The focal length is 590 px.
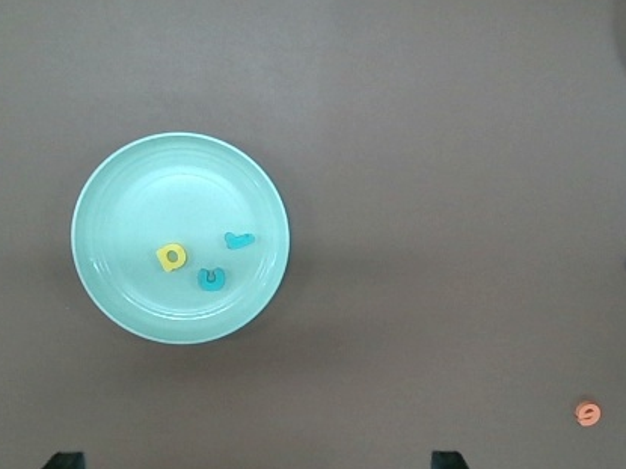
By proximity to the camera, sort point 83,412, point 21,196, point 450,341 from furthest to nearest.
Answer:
point 450,341 > point 83,412 > point 21,196

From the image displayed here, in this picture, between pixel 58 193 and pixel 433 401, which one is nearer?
pixel 58 193

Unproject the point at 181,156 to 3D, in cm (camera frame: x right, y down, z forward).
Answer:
(-12.2, -7.3, 54.1)

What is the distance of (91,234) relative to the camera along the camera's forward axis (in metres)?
0.53

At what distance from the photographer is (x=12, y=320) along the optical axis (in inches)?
21.66

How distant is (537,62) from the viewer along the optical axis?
23.03 inches

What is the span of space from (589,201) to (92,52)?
51.2 centimetres

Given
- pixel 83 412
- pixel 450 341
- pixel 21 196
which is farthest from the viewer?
pixel 450 341

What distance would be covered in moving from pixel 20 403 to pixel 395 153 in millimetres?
445

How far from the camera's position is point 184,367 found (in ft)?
1.91

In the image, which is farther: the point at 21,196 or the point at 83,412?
the point at 83,412

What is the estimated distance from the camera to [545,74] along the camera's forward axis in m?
0.59

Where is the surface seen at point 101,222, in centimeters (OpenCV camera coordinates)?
(-19.7, -1.1, 53.8)

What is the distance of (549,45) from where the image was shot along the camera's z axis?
584mm

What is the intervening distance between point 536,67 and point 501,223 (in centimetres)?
15.9

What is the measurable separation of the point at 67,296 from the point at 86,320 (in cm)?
3.0

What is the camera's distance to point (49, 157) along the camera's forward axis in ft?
1.75

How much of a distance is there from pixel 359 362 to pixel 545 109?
31.8 centimetres

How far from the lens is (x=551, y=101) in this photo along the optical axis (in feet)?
1.95

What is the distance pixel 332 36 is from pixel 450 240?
23.2cm

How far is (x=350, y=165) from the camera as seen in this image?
57.4 cm

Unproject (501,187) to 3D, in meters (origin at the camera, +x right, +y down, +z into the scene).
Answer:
(0.191, -0.047, 0.599)

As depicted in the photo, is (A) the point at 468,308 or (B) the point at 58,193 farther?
(A) the point at 468,308
